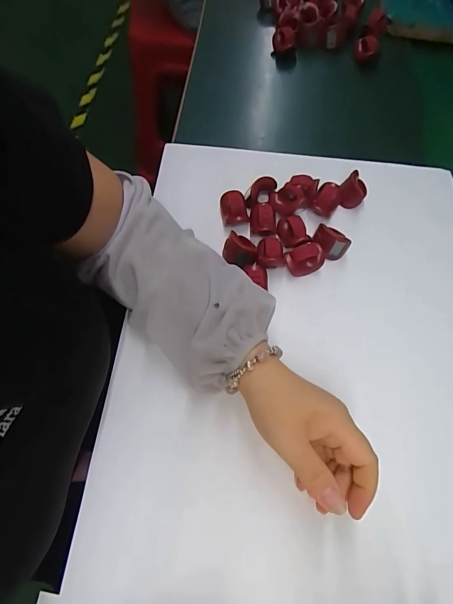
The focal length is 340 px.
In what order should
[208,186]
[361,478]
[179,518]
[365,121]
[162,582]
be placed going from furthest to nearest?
[365,121] > [208,186] > [179,518] > [162,582] > [361,478]

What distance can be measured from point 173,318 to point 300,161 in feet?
0.972

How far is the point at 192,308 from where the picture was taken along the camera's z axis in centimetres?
27.8

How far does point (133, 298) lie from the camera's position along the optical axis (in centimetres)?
30.5

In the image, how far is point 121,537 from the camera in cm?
29.0

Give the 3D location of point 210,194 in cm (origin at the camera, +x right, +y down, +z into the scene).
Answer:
(-2.5, -16.9, 54.1)

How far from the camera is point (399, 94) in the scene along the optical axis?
611 mm

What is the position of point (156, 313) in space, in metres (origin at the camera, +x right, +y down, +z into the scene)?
(-0.058, 0.009, 0.287)

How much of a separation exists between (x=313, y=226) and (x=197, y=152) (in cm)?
18.6

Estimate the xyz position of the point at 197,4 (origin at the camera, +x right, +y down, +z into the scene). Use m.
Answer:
(-0.074, -0.751, 0.872)

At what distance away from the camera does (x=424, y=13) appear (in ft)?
1.944

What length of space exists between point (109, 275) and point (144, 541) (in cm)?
22.9

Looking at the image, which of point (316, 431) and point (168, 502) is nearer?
point (316, 431)

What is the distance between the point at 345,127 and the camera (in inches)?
26.21

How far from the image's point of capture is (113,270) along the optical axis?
307mm

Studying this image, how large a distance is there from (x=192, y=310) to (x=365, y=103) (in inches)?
22.29

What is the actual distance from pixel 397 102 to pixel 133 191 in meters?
0.574

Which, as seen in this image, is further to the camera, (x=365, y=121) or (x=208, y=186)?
(x=365, y=121)

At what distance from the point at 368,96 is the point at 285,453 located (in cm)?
62.3

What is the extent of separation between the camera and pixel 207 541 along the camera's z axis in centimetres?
29.1

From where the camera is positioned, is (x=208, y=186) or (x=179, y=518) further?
(x=208, y=186)

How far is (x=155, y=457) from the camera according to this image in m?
0.319

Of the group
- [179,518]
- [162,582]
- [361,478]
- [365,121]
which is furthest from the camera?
[365,121]
